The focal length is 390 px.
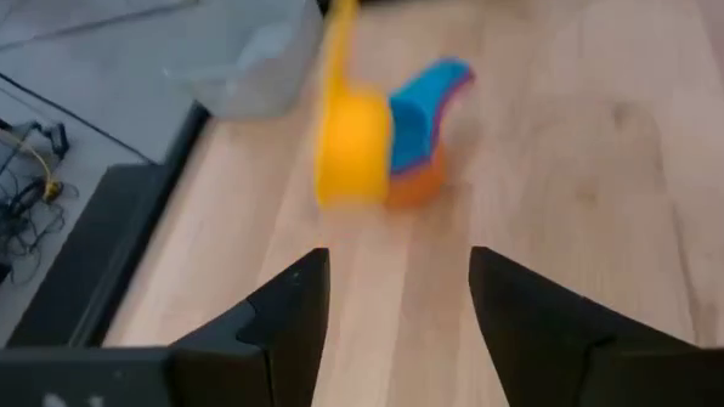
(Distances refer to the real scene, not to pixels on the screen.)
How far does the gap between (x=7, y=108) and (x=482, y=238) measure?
382.4cm

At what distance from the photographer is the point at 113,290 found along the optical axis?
1.337 ft

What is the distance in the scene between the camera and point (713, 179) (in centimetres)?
27.2

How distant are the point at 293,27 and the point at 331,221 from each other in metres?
0.25

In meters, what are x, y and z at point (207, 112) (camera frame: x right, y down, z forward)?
(-0.204, -0.120, 0.518)

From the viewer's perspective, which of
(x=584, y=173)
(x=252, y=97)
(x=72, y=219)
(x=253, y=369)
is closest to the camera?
(x=253, y=369)

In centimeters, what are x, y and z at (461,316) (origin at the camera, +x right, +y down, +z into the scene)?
(7.2, 8.3, 28.7)

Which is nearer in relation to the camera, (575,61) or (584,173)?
(584,173)

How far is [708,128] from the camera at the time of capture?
0.953 ft

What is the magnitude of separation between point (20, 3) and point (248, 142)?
516.1cm

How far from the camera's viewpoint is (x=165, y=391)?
36mm

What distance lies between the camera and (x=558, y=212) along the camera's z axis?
0.30m

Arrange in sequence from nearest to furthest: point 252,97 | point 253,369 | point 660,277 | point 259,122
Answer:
point 253,369
point 660,277
point 252,97
point 259,122

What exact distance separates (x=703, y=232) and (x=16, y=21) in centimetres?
533.2

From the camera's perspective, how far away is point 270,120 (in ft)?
1.56

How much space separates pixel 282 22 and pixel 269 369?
58.0 cm

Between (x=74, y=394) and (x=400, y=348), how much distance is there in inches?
10.88

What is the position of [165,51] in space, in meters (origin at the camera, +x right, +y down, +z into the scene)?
(-1.272, -0.984, 2.542)

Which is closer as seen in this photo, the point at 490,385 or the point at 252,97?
the point at 490,385

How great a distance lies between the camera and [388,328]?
0.30m

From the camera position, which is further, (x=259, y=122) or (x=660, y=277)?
(x=259, y=122)

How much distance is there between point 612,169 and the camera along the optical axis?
30.1 centimetres

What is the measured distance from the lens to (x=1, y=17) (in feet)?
12.42
